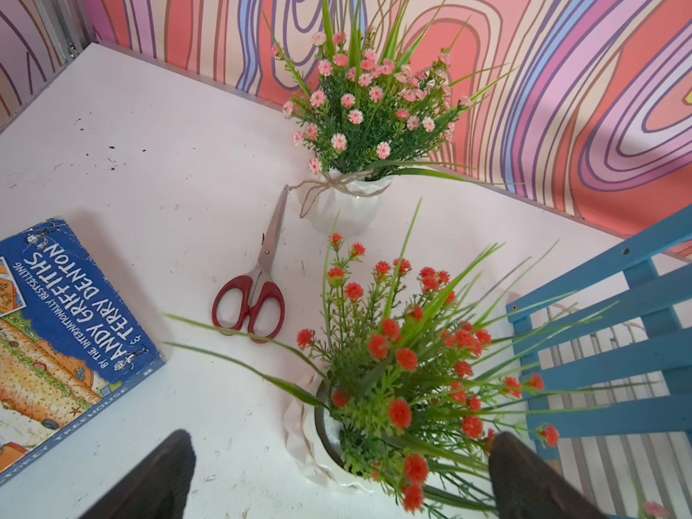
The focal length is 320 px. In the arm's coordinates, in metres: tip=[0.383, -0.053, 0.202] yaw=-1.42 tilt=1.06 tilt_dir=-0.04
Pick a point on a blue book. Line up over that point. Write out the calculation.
Blue book: at (13, 340)
Spot straight below the gripper: (262, 469)
Offset right in the picture: about -0.177 m
Offset up in the picture: about 0.068 m
Picture right, in the arm's axes = (cos(yaw), sin(yaw)) = (cos(-1.42), sin(-1.42)) = (0.150, -0.989)
Picture up, in the arm's axes = (-sin(yaw), cos(yaw)) = (0.989, 0.150)
Move = offset right * picture right + offset up * picture up = -0.177 * (0.150, -0.989) + 0.068 * (0.989, 0.150) = (0.041, 0.185) m
New position = tip + move = (0.383, -0.053) + (0.041, 0.185) = (0.424, 0.132) m
Distance to move = sqrt(0.041^2 + 0.185^2) = 0.189 m
Lined up already (within 0.02 m)? 0.189 >= 0.02, so no
